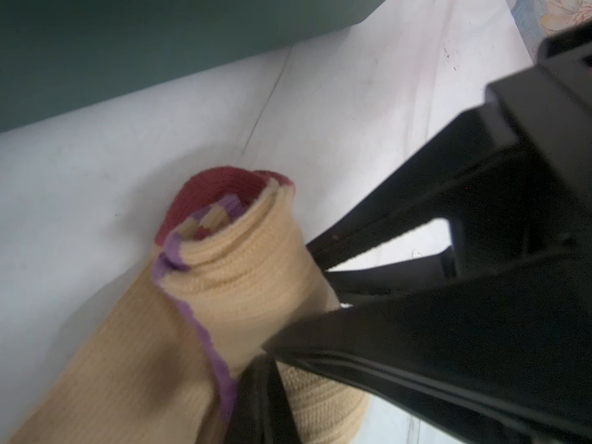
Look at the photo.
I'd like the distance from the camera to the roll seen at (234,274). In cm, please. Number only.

7

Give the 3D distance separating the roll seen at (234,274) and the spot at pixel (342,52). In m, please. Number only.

0.17

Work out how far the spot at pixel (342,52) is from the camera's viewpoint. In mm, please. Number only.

183

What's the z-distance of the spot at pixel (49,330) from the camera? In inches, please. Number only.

3

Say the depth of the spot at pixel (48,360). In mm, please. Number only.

71

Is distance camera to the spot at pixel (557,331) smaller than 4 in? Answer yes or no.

yes

